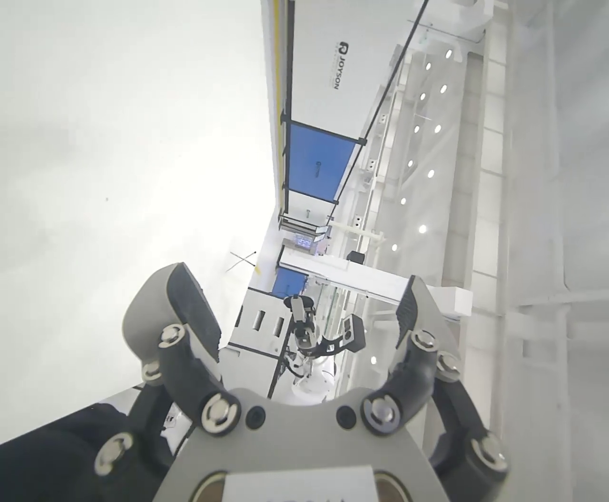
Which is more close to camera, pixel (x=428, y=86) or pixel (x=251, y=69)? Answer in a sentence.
That's pixel (x=251, y=69).

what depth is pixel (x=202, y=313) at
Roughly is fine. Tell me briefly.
10 centimeters, roughly.

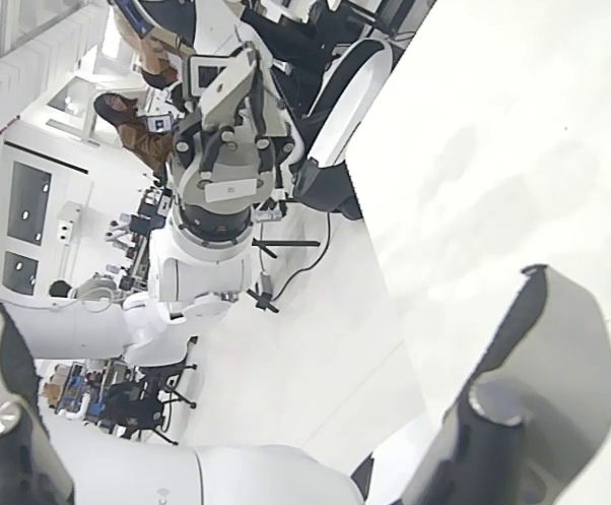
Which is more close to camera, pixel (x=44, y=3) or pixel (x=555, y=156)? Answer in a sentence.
That's pixel (x=555, y=156).

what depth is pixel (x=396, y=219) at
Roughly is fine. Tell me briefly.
49 centimeters, roughly.

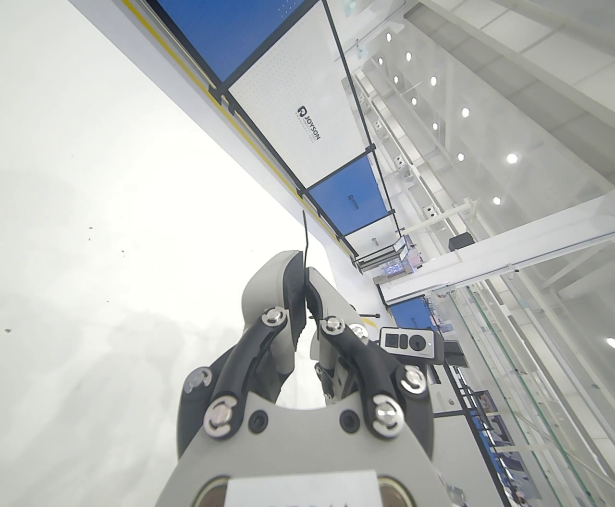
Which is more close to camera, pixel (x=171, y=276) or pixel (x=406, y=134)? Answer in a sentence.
That's pixel (x=171, y=276).

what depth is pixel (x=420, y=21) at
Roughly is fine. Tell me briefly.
414 centimeters, roughly.

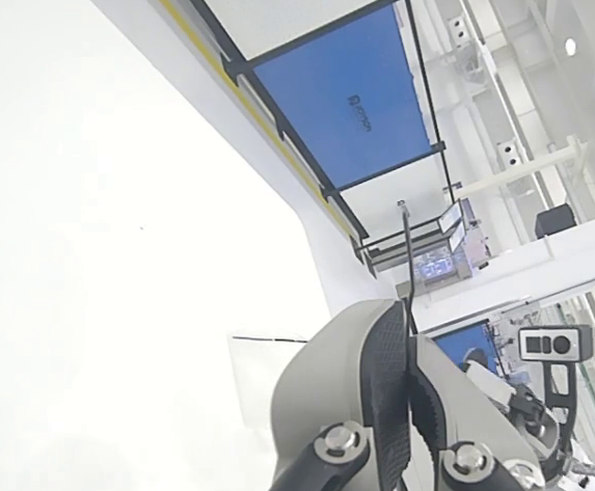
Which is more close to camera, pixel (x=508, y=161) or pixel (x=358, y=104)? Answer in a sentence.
That's pixel (x=358, y=104).

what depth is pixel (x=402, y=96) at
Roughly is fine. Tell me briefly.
282 centimeters, roughly.

